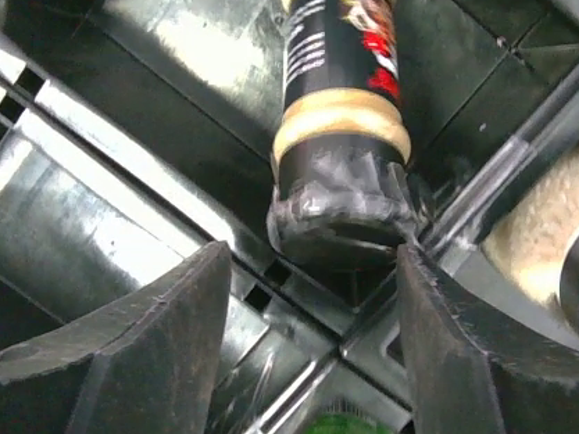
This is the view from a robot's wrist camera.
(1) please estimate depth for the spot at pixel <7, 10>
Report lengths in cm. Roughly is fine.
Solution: It's roughly 17 cm from the lens.
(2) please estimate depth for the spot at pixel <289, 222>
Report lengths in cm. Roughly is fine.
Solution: It's roughly 14 cm from the lens.
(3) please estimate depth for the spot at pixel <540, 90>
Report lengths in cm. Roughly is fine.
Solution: It's roughly 15 cm from the lens.
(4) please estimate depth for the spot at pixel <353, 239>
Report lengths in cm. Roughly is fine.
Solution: It's roughly 14 cm from the lens.
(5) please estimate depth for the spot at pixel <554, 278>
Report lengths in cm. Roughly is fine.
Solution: It's roughly 15 cm from the lens.
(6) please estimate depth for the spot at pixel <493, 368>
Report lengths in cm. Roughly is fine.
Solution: It's roughly 6 cm from the lens.
